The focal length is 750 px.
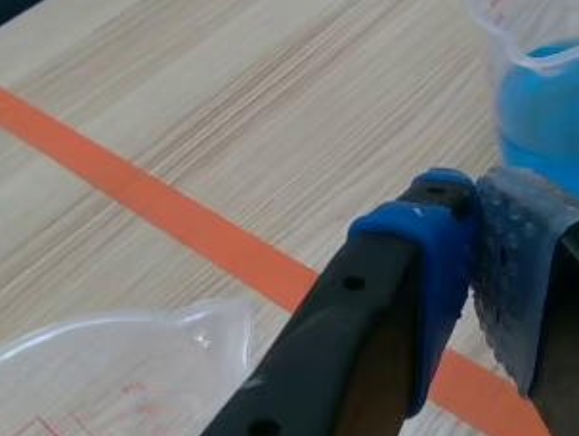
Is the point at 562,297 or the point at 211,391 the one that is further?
the point at 211,391

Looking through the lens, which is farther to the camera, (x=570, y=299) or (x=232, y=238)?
(x=232, y=238)

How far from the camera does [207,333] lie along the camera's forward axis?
0.175 m

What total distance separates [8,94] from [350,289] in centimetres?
39.8

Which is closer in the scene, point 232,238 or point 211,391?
point 211,391

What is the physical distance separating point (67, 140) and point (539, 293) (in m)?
0.336

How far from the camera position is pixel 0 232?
0.362 meters

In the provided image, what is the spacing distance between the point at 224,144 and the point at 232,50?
0.081 metres

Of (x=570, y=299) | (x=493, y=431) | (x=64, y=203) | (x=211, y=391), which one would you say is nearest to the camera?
(x=570, y=299)

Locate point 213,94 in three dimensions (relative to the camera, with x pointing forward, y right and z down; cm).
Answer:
(39.8, -3.8, -6.4)

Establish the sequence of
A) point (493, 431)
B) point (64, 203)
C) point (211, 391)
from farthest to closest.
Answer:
point (64, 203), point (493, 431), point (211, 391)

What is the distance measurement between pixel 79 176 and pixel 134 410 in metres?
0.199

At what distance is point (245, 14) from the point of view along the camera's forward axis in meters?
0.448

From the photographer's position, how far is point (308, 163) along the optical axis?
341 mm

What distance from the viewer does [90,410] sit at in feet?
0.645

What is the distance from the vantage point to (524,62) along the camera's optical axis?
0.769 ft

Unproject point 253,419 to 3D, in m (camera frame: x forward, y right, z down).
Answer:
(0.071, -0.003, 0.019)

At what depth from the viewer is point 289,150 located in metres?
0.351

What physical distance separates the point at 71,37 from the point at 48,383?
0.332 m

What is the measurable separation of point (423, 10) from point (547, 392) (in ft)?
1.099

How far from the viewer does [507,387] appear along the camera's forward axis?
23.7 centimetres

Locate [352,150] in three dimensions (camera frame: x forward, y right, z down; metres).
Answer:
(0.340, 0.029, -0.031)

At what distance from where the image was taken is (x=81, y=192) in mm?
367
